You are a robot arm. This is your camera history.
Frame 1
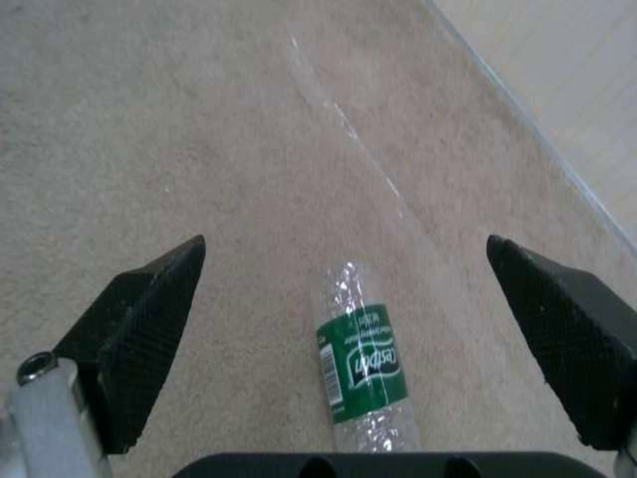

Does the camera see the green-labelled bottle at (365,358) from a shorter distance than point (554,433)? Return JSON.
{"answer": true}
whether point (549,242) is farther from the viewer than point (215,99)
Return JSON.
{"answer": true}
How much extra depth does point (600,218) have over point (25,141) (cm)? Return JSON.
{"answer_cm": 34}
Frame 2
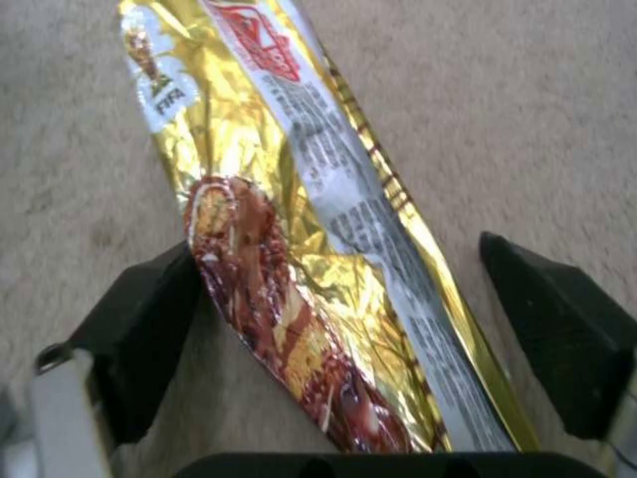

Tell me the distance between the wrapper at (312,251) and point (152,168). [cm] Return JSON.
{"answer_cm": 7}
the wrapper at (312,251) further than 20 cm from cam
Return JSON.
{"answer": false}
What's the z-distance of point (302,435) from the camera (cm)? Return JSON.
{"answer_cm": 10}
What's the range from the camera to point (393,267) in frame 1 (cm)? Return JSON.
{"answer_cm": 34}
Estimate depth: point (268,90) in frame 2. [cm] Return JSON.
{"answer_cm": 10}
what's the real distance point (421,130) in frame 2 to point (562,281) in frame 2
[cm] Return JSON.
{"answer_cm": 7}
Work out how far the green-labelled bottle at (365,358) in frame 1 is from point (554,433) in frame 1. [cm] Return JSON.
{"answer_cm": 24}
